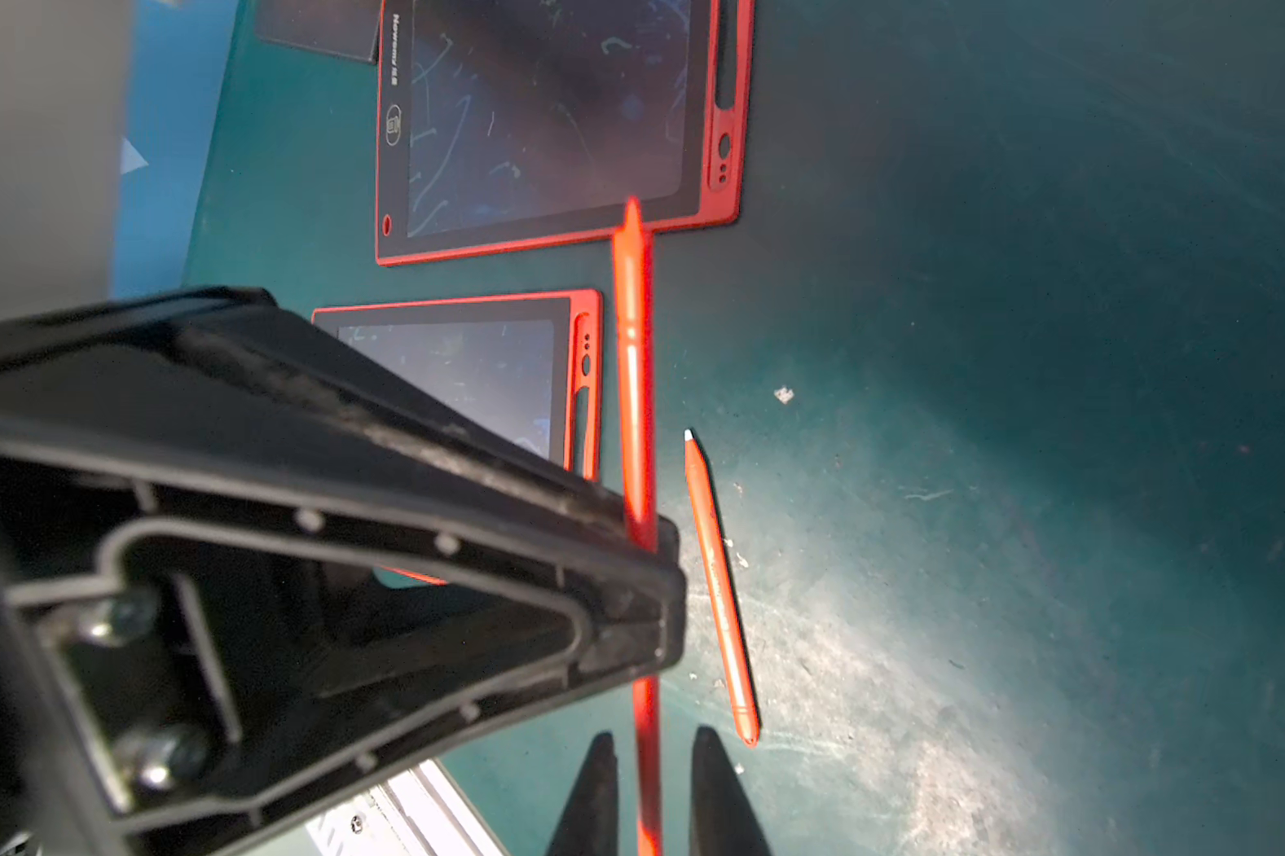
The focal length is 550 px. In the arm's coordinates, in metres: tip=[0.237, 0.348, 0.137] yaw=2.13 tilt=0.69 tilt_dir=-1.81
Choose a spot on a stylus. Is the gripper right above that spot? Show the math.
Stylus: at (719, 588)
Where the gripper would land: (813, 610)
Offset right in the picture ≈ -0.036 m
Offset up in the picture ≈ 0.005 m
Picture right, in the arm's axes = (cos(yaw), sin(yaw)) = (cos(2.13), sin(2.13)) = (-0.531, 0.848)
Picture up, in the arm's axes = (-sin(yaw), cos(yaw)) = (-0.848, -0.531)
Move = offset right · picture right + offset up · picture up = -0.036 · (-0.531, 0.848) + 0.005 · (-0.848, -0.531) = (0.015, -0.033) m
Goal = tip + move = (0.237, 0.348) + (0.015, -0.033) = (0.252, 0.315) m
Length of the move = √(0.015² + (-0.033)²) = 0.036 m
Lined up (within 0.02 m)? 0.036 ≥ 0.02, so no
